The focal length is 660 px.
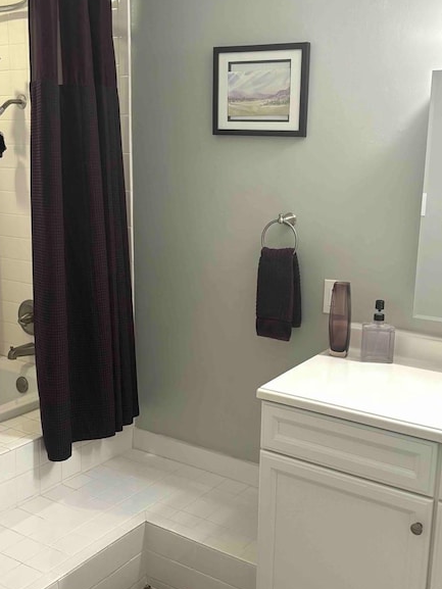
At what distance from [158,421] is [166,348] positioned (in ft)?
1.11

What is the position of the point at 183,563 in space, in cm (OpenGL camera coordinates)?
(-13, -93, -230)

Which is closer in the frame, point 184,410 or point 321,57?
point 321,57

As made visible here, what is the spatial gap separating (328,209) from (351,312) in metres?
0.37

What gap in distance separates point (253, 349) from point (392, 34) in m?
1.21

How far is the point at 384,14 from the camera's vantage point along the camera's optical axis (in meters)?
2.09

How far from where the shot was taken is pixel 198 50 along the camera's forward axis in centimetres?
251

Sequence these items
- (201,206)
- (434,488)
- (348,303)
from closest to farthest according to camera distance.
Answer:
(434,488), (348,303), (201,206)

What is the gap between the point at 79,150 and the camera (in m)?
2.43

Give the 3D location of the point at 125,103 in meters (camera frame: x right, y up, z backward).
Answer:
(-0.39, 0.77, -2.71)

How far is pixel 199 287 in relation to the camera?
2.67 meters

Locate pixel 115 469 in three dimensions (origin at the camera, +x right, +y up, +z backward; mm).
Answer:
(-436, -727, -2793)

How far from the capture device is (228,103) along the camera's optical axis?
2446 millimetres

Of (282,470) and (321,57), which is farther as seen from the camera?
(321,57)

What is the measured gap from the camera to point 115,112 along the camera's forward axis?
2531mm

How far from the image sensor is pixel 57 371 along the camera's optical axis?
2420 mm

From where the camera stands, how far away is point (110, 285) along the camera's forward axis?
101 inches

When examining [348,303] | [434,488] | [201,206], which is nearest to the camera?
[434,488]

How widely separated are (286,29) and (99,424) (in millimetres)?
1619

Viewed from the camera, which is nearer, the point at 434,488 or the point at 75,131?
the point at 434,488

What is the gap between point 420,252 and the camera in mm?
2096

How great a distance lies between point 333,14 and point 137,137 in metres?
0.94

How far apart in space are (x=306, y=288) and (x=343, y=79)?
28.6 inches
